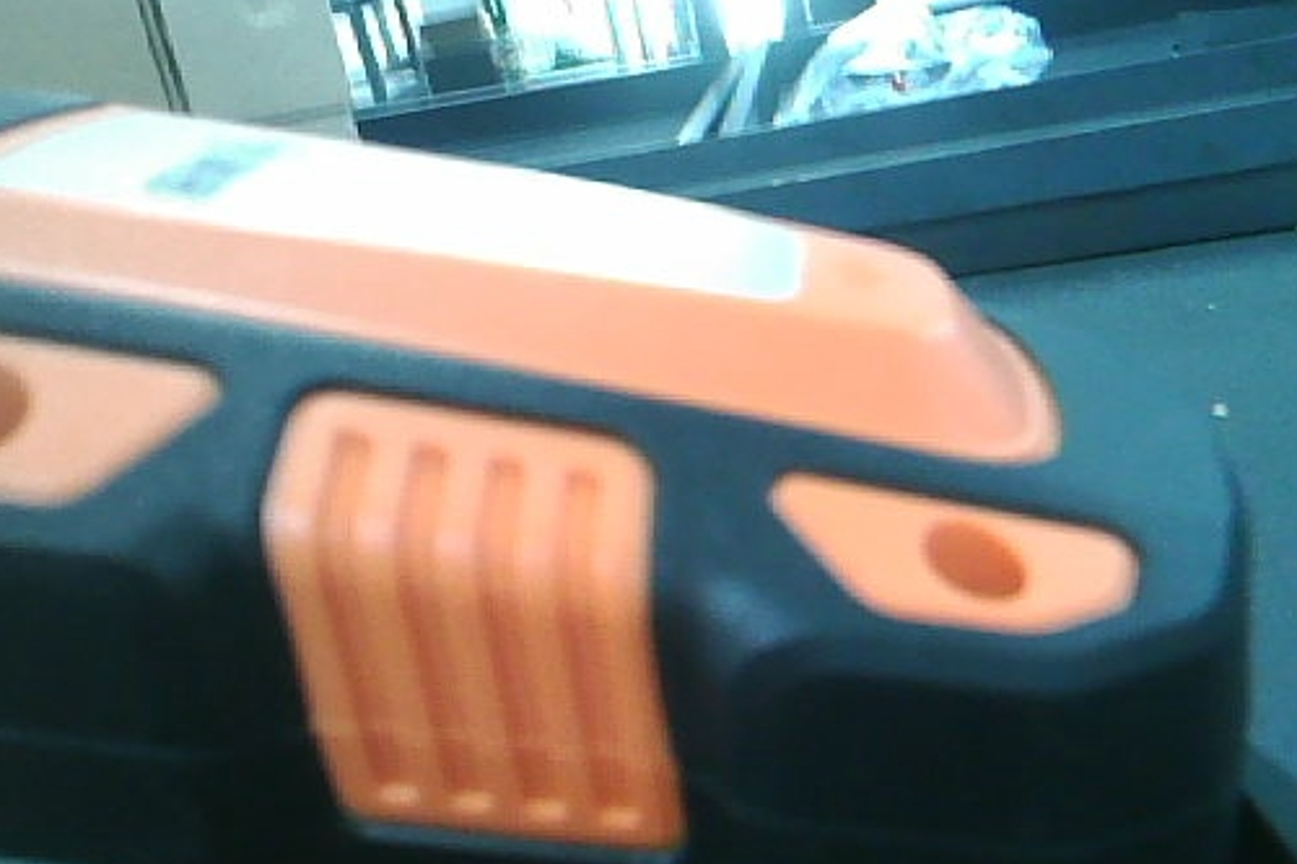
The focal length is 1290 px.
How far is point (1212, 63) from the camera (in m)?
1.00
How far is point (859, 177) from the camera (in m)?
0.79
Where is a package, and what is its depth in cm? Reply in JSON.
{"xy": [896, 58], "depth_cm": 147.3}
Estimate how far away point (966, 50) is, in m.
1.45
